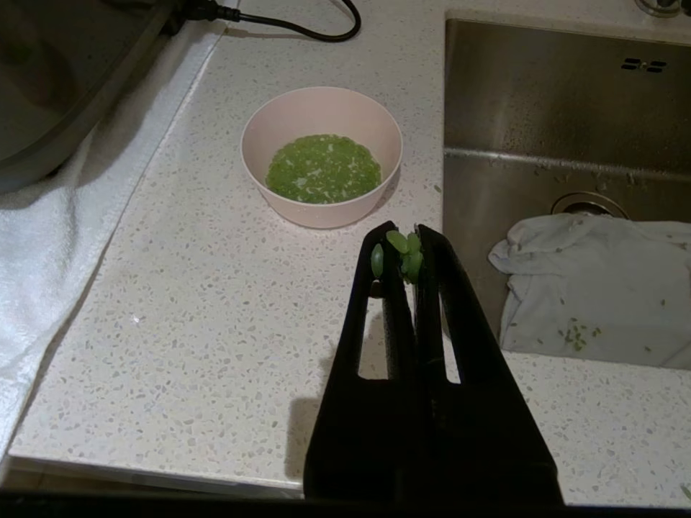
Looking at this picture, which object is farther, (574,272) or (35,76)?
(574,272)

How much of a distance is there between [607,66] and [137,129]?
0.528 meters

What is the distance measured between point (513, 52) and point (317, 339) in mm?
438

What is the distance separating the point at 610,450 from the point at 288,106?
1.110 ft

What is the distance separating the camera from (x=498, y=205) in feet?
2.121

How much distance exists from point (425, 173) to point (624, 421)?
23.5 cm

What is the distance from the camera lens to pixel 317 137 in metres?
0.401

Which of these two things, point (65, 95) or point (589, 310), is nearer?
point (65, 95)

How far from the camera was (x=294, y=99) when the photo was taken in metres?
0.377

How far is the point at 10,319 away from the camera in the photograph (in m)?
0.319

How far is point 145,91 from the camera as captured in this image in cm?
42.5

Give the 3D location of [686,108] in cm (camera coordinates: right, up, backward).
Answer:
(43.7, 19.2, -57.2)

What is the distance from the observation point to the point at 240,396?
30.3cm

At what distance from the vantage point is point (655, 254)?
1.947 ft

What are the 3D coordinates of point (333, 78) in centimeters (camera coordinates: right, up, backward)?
(-1.2, 17.5, -44.8)

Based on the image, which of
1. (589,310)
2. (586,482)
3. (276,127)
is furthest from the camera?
(589,310)

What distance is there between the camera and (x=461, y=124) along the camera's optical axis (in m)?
0.641

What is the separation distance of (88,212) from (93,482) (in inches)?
7.59

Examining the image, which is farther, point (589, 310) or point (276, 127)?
point (589, 310)

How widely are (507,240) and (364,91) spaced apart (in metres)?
0.299

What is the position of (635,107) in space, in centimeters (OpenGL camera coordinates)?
(37.6, 19.7, -58.2)

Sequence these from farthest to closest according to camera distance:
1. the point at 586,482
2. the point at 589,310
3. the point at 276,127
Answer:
1. the point at 589,310
2. the point at 276,127
3. the point at 586,482

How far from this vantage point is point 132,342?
1.047 feet
